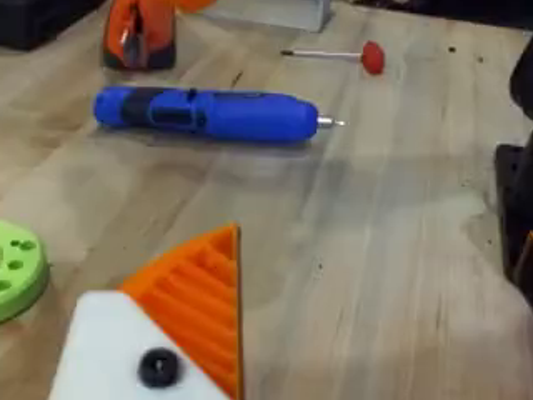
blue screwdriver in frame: yes
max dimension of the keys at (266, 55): not in view
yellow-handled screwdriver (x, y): yellow-handled screwdriver not found
